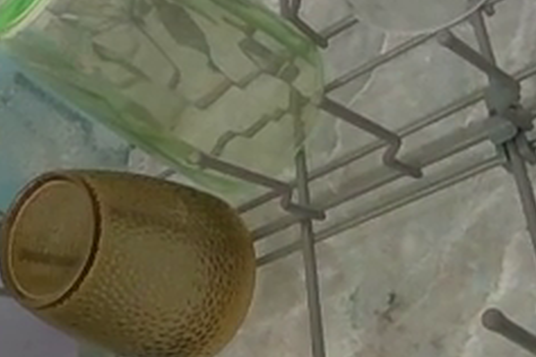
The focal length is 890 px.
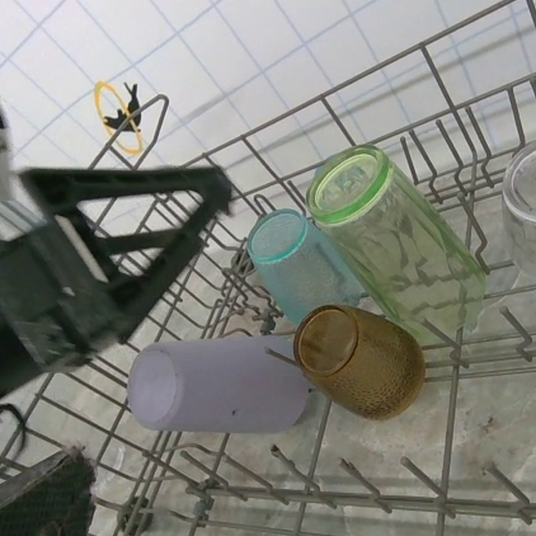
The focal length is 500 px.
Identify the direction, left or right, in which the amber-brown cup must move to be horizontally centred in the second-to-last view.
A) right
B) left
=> A) right
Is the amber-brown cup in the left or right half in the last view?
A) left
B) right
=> B) right
